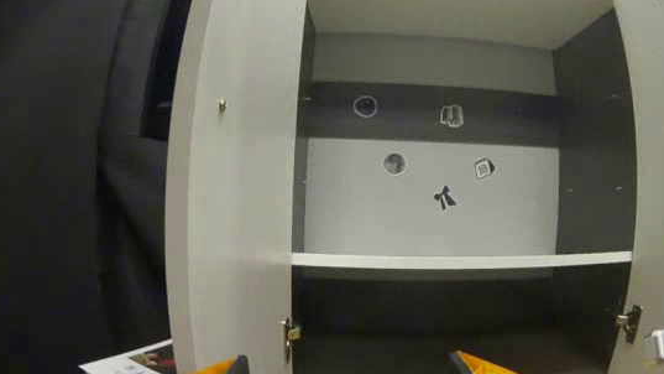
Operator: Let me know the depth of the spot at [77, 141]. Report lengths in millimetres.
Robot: Approx. 754 mm
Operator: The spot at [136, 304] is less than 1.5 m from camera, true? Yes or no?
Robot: Yes
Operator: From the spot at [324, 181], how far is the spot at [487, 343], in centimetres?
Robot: Approx. 42.7 cm
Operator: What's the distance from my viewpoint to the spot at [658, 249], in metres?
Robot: Approx. 0.340 m
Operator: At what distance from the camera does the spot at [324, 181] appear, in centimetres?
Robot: Approx. 70.2 cm
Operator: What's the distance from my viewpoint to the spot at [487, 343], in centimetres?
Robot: Approx. 56.8 cm
